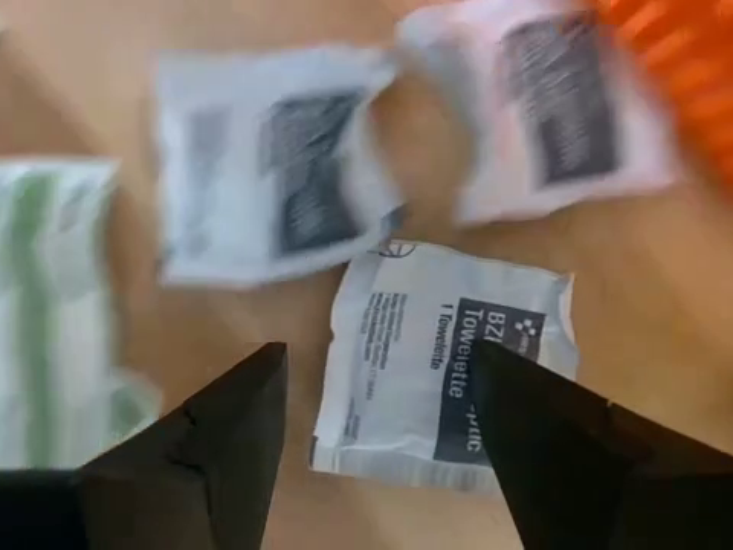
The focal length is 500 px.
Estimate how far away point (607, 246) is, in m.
0.100
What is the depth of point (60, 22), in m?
0.098
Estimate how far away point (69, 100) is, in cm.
9.9
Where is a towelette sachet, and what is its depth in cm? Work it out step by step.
Position in the image: (445, 367)
Edge pixels: (432, 487), (468, 254)
Apparent span = √((468 − 432)² + (487 − 254)²) = 236 px
True span ≈ 4.9 cm
Depth = focal length × true span / apparent span = 500 × 4.9 / 236 = 10.4 cm
